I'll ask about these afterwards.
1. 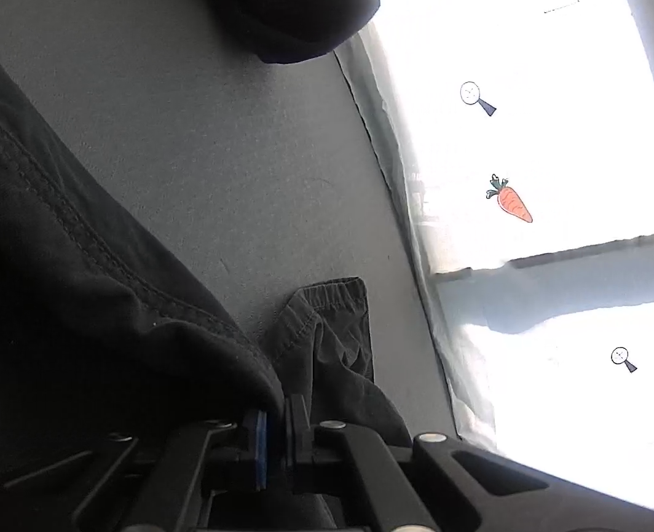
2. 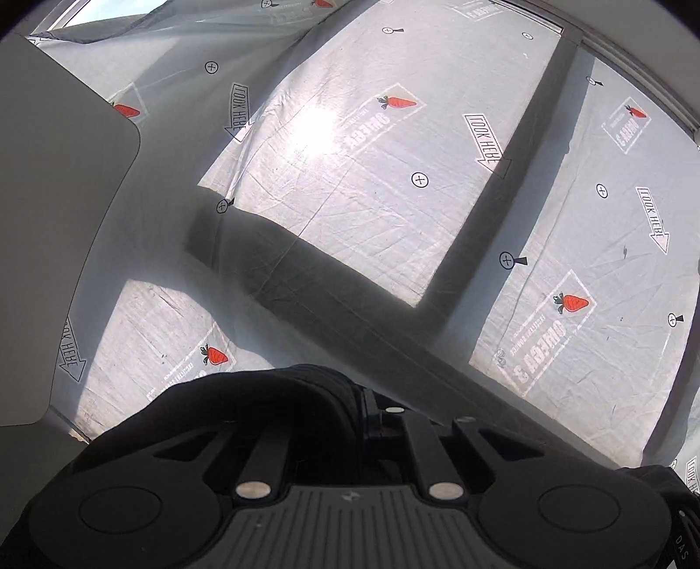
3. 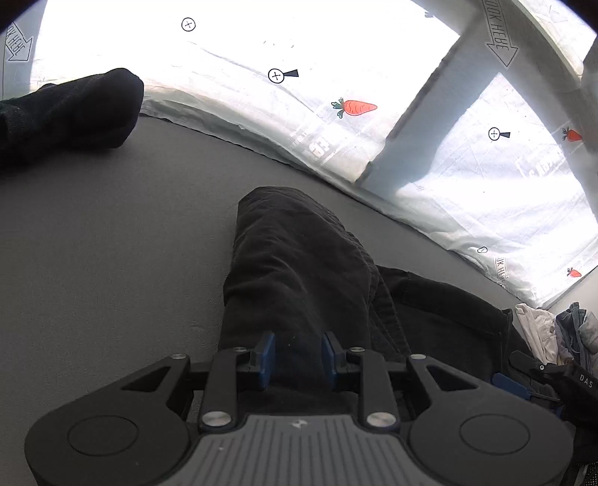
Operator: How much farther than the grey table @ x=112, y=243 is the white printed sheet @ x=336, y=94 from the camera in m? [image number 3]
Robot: 0.15 m
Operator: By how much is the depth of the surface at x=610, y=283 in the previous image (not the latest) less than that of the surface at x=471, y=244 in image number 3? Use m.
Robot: 0.12 m
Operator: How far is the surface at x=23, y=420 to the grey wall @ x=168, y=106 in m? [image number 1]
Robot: 0.19 m
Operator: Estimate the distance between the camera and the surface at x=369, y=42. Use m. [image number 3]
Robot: 0.30 m
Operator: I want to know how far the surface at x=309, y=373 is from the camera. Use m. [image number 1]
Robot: 0.27 m
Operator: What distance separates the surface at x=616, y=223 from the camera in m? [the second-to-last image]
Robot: 0.43 m
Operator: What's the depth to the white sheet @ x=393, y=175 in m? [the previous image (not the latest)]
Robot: 0.48 m
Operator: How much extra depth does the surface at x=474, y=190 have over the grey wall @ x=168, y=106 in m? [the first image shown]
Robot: 0.30 m
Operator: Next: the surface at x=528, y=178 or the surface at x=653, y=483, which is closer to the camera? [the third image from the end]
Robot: The surface at x=528, y=178
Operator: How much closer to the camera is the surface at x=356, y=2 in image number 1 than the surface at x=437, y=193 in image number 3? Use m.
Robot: 0.20 m
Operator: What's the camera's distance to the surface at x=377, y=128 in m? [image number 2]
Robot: 0.49 m
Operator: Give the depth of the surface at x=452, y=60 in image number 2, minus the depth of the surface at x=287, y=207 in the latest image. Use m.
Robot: 0.20 m
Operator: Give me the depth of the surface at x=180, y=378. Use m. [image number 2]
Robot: 0.50 m
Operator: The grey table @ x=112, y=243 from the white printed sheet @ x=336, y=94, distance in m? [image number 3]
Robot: 0.38 m
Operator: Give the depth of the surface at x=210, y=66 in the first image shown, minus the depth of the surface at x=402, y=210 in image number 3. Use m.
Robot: -0.23 m
